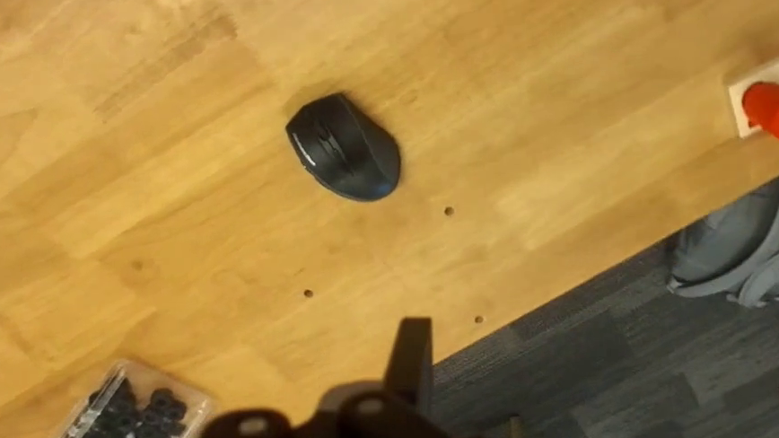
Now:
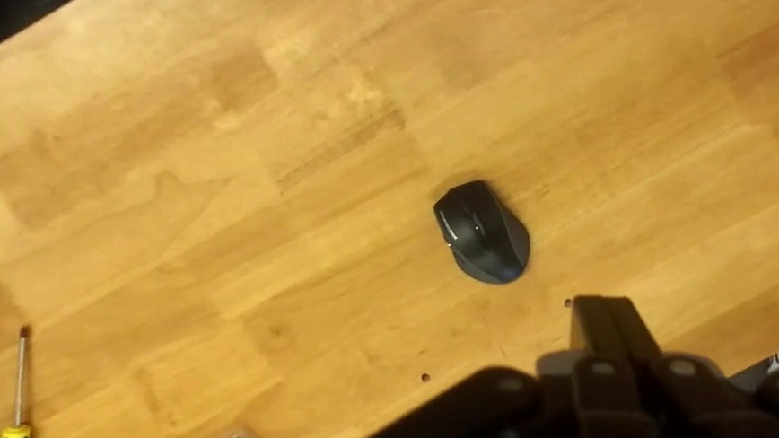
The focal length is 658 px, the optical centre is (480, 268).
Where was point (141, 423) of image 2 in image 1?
[16, 362]
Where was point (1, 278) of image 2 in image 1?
out of view
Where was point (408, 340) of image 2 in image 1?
[284, 261]
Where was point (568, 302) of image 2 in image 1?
[448, 211]
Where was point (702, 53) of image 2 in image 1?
out of view
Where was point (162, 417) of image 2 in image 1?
[37, 355]
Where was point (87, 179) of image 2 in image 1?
out of view
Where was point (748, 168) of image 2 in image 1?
[636, 57]
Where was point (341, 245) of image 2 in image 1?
[189, 173]
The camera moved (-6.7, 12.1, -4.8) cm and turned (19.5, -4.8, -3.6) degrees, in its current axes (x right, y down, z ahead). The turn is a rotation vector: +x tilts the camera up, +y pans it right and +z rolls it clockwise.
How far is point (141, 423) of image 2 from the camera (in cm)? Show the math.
Same point in image 1: (16, 362)
Lens distortion: small
Corrected for the turn = (16, 362) rotated by (-19.5, 4.8, 3.6) degrees = (40, 568)
Parallax in y = 568 − 423 = 145 px
Pixels from centre = 568 − 268 = 300 px
Depth = (focal length × move down − pixels from centre × move ahead) / parallax = (658 × 12.1 − 300 × (-4.8)) / 145 = (7961.8 − (-1440)) / 145 = 9401.8 / 145 = 64.8 cm
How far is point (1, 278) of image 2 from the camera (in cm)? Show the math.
Same point in image 1: out of view, so can't triangulate
Estimated depth ≈ 60.7 cm
